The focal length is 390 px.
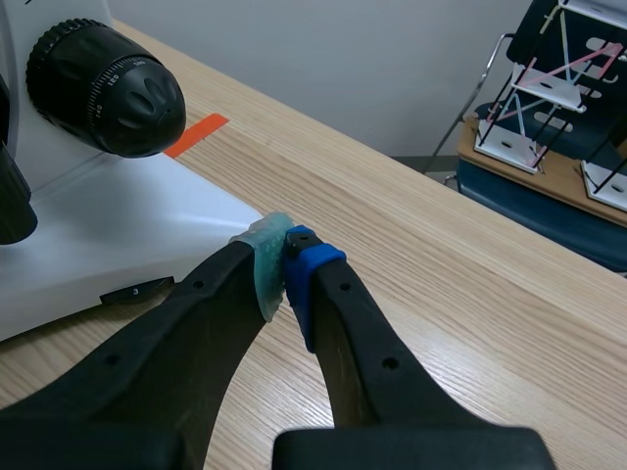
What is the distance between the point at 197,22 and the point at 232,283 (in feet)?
3.33

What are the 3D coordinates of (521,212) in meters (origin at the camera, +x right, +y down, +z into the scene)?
(0.443, -0.044, 0.836)

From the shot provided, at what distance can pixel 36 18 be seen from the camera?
159mm

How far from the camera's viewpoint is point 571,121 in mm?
1005

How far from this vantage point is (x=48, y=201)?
0.21m

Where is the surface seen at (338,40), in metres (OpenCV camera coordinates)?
(0.051, -0.524, 1.037)

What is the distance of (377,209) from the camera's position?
342mm

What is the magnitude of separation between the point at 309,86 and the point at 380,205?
2.939ft

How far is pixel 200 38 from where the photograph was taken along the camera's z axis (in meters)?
0.95

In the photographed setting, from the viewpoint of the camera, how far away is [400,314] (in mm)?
279

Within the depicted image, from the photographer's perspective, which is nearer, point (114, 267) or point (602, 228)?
point (114, 267)

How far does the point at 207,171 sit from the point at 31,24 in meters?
0.18

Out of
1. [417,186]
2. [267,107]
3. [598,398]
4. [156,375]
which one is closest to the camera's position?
[156,375]

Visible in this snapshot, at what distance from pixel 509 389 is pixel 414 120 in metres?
1.16

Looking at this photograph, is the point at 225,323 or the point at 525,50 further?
the point at 525,50

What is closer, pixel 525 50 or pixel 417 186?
pixel 417 186

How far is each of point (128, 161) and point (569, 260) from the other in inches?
14.41

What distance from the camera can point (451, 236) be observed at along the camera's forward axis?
1.100ft

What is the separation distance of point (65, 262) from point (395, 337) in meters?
0.20

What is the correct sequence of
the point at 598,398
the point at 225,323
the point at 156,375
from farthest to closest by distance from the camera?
1. the point at 598,398
2. the point at 225,323
3. the point at 156,375

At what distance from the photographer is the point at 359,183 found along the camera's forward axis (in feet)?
1.18

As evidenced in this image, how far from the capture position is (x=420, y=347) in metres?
0.27

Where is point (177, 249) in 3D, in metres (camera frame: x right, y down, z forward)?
(-0.087, 0.010, 0.234)
